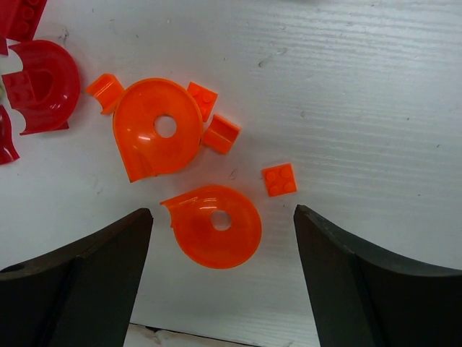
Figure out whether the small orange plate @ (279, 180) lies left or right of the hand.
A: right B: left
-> A: right
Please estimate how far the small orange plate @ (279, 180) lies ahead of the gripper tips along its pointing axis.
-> 0.7 inches
